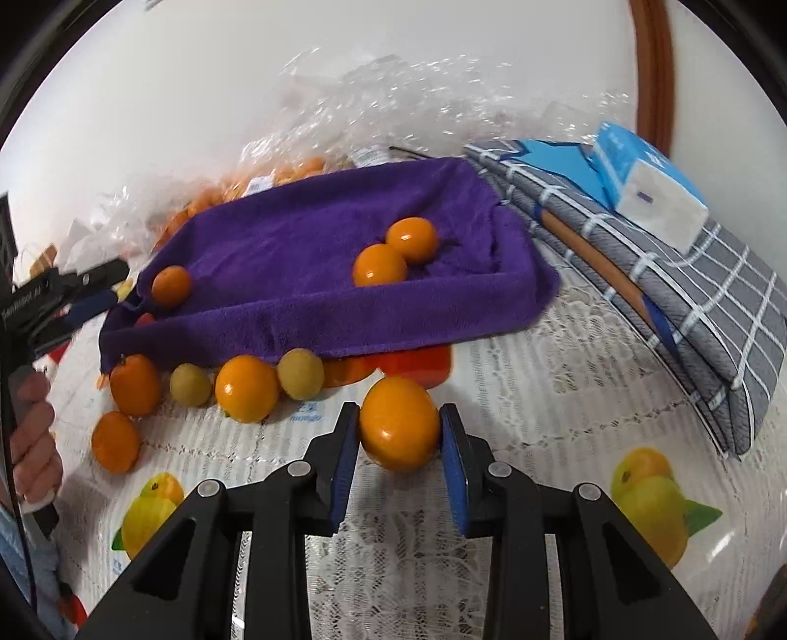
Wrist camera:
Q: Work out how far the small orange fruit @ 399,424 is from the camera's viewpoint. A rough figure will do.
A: 10 centimetres.
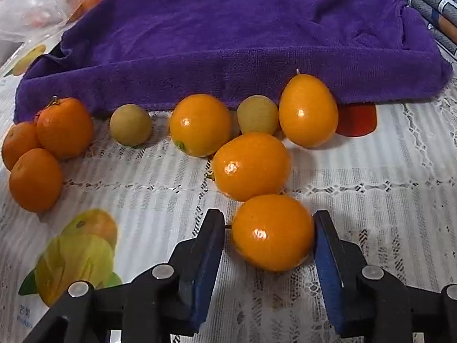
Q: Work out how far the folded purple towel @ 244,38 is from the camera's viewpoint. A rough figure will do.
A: 23 centimetres.
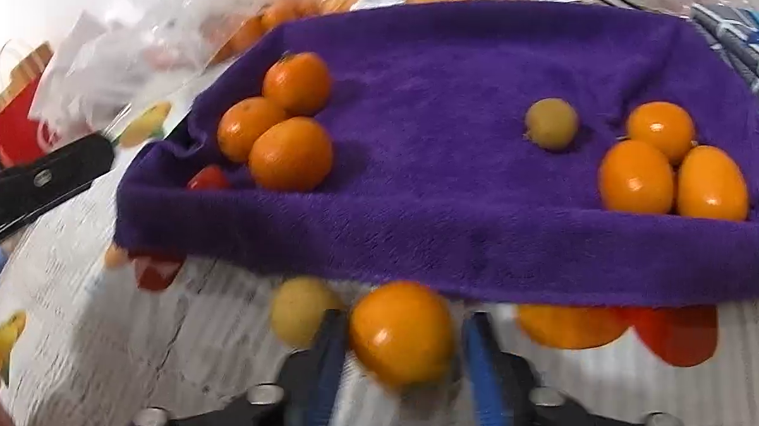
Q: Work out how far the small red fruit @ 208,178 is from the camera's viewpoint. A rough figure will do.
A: 18 centimetres.
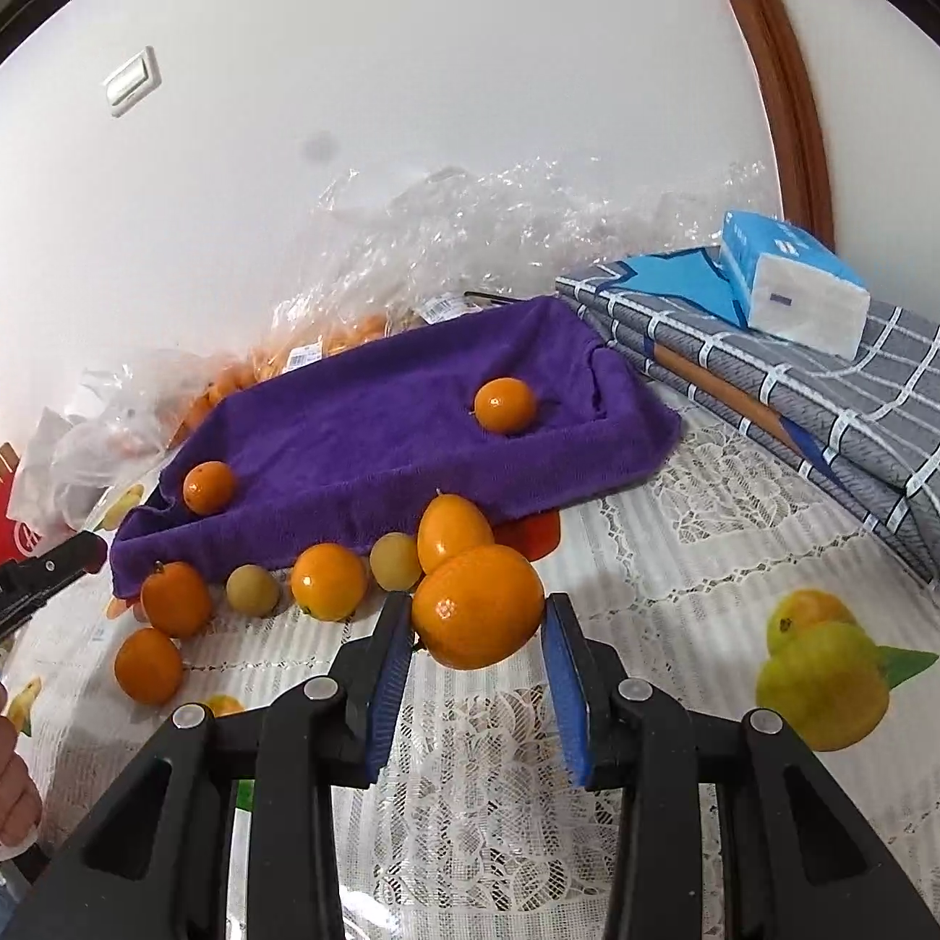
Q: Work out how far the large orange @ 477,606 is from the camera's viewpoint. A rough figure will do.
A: 10 centimetres.
